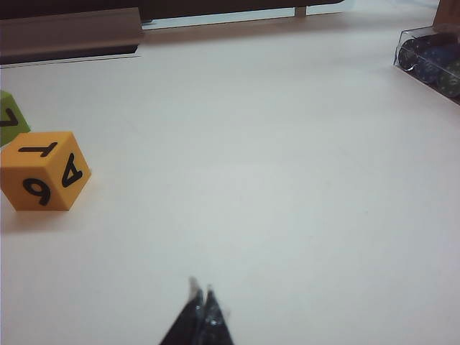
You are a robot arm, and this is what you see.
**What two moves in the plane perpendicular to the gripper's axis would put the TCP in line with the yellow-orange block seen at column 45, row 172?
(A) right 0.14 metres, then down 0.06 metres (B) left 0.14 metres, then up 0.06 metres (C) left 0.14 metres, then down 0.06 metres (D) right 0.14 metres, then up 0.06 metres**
C

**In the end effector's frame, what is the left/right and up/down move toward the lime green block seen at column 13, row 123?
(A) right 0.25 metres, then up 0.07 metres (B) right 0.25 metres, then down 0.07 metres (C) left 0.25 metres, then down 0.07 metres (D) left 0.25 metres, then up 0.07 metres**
C

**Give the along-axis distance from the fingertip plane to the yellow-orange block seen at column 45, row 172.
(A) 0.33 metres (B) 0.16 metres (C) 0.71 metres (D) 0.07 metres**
B

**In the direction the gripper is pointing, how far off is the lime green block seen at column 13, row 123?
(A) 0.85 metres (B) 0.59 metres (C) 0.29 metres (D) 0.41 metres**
C

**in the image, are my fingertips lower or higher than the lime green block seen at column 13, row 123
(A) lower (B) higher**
A

